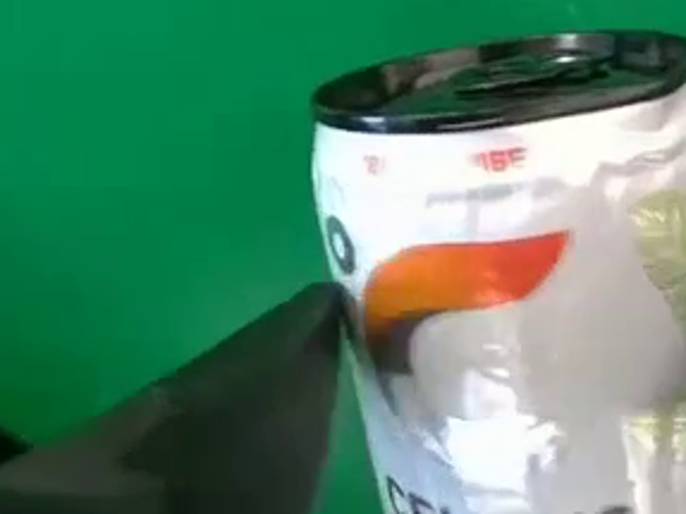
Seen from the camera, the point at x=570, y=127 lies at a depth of 0.079 metres.
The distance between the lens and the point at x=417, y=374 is 0.093 metres.
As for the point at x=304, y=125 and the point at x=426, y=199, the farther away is the point at x=304, y=125.
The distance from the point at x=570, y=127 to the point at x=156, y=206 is 0.083 metres.
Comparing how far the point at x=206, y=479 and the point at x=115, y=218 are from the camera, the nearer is the point at x=206, y=479.
